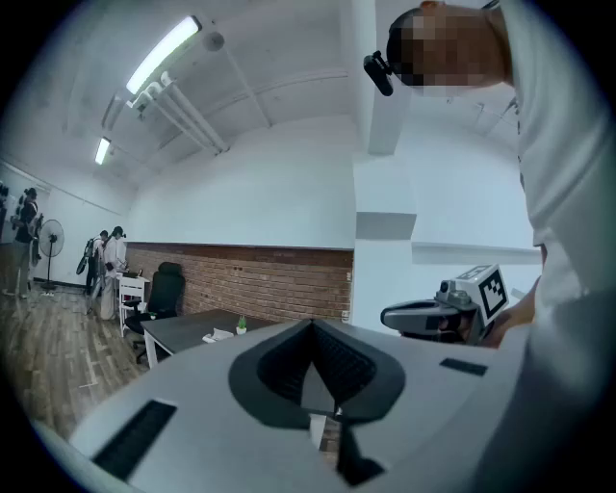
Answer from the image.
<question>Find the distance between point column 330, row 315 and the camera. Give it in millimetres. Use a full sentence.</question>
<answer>Point column 330, row 315 is at a depth of 1138 mm.</answer>
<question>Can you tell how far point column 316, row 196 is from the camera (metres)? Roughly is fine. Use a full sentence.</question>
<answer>The estimated depth of point column 316, row 196 from the camera is 1.23 m.</answer>
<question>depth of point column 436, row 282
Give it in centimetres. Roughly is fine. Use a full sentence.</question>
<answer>In this image, the depth of point column 436, row 282 is roughly 88 cm.</answer>
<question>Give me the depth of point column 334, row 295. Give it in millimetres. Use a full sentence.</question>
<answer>From the viewpoint of this photo, point column 334, row 295 is 1167 mm away.</answer>
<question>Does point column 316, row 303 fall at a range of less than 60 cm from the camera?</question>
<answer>no</answer>
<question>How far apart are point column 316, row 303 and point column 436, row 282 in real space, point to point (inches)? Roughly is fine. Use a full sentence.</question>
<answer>Measured in 3D, the distance from point column 316, row 303 to point column 436, row 282 is 39 in.</answer>
